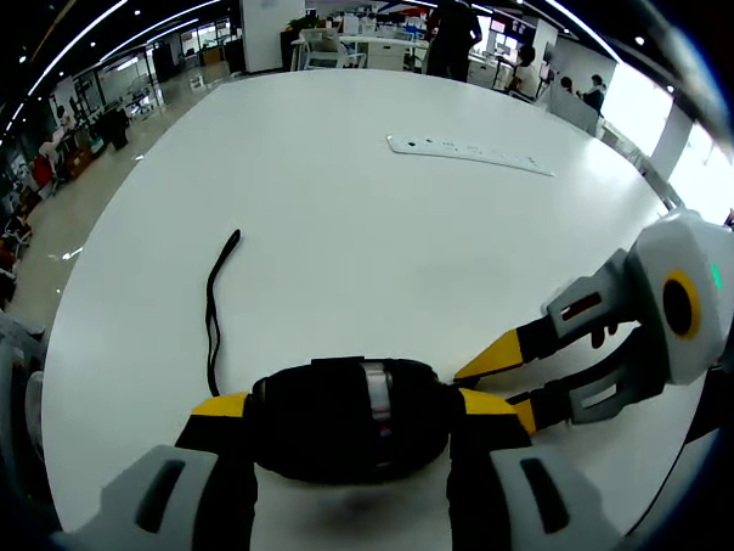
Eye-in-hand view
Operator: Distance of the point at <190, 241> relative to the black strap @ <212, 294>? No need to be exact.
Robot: That's roughly 8 cm.
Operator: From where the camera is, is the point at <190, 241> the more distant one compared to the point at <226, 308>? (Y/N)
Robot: Y
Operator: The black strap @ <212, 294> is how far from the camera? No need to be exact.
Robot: It's roughly 17 cm from the lens.
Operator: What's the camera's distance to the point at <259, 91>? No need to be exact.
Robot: Its depth is about 47 cm.
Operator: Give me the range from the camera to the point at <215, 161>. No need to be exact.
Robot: Its depth is about 28 cm.
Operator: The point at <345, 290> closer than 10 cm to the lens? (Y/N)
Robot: N
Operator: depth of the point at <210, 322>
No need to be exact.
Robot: About 16 cm.
